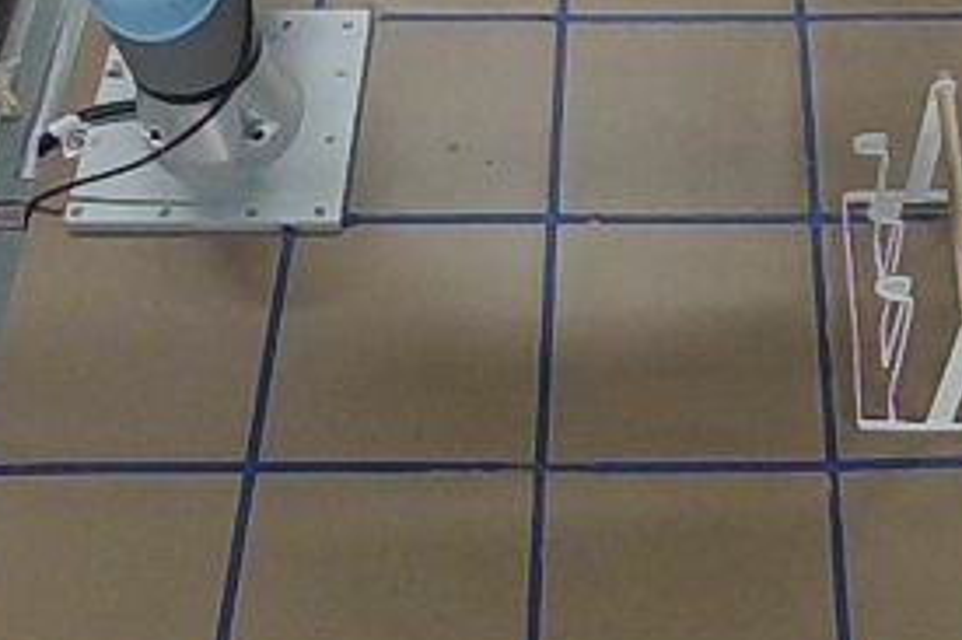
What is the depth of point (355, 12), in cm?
129.2
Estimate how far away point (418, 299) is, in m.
1.145
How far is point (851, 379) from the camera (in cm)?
109.4
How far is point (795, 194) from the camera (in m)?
1.193
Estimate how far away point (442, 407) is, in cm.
109.0
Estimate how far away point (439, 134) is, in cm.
122.7
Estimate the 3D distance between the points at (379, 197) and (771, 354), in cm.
39.2
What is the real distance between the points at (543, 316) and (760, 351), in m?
0.192
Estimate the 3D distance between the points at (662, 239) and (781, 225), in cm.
11.0
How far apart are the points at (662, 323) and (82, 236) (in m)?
0.533
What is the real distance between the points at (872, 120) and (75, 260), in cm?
74.4
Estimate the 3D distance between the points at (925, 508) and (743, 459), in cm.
15.2
